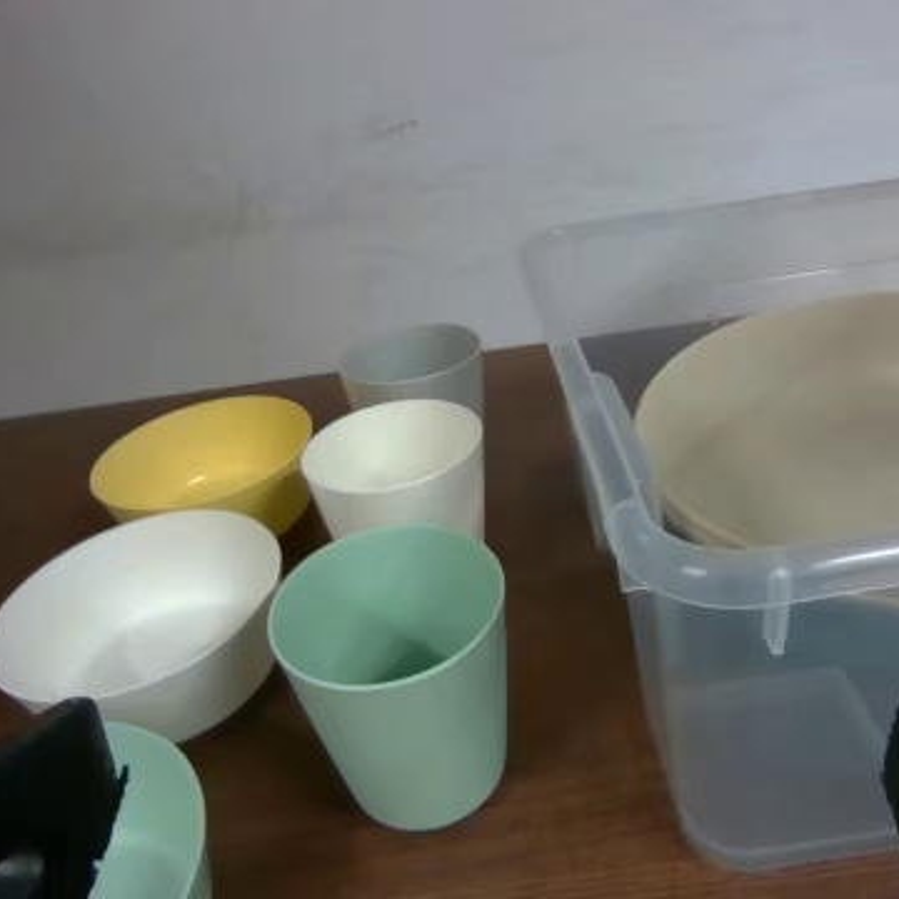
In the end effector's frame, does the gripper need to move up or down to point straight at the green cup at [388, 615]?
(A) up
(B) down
(B) down
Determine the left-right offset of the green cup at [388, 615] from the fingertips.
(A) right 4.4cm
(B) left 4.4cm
(B) left 4.4cm
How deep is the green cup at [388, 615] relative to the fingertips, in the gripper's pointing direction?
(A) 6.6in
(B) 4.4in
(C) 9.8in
(A) 6.6in
